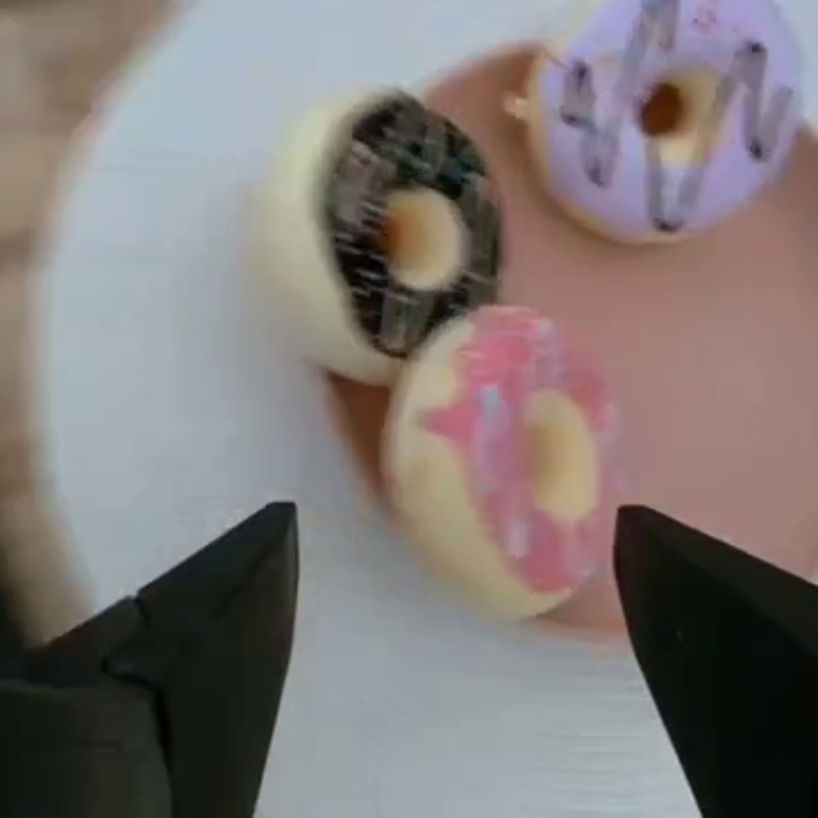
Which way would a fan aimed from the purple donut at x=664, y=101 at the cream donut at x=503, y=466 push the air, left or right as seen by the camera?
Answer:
left
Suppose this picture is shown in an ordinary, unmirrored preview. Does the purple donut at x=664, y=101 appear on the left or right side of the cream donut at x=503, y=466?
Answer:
right
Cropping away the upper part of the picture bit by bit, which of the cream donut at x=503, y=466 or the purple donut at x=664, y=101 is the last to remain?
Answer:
the cream donut
